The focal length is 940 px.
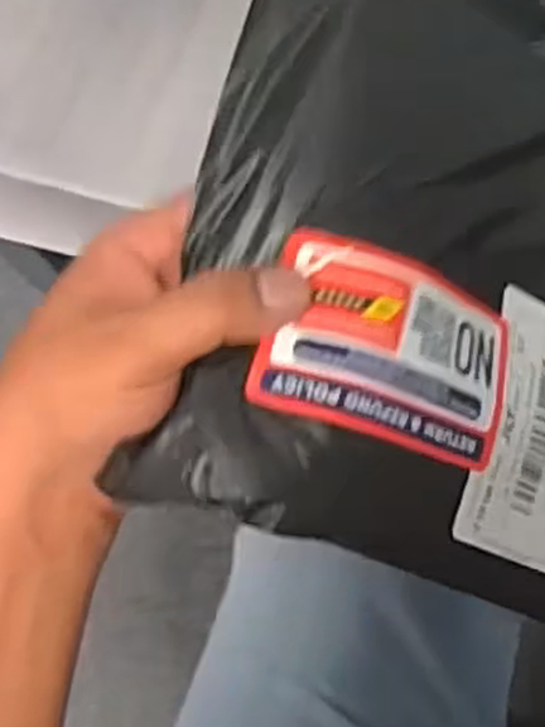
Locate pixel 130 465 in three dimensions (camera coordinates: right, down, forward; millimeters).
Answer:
(-42, 31, 306)

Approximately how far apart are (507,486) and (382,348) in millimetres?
79

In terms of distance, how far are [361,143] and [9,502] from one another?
6.64 inches

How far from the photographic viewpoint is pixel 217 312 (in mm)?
299

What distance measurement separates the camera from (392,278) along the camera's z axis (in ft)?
1.032

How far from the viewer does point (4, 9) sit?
56.0cm

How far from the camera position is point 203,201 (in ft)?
1.069

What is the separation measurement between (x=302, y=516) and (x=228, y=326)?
0.212 feet

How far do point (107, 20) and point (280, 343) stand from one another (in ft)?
1.035

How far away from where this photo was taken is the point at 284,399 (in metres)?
0.307

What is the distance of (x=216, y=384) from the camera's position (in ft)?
1.015

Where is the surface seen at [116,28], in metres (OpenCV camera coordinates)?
(-0.087, -0.192, 0.543)

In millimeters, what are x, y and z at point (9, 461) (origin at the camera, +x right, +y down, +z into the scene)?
(-81, 30, 316)

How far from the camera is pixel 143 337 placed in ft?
0.967

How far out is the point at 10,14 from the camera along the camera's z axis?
559mm

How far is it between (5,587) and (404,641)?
1.048ft

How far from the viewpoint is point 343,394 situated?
30.6 centimetres
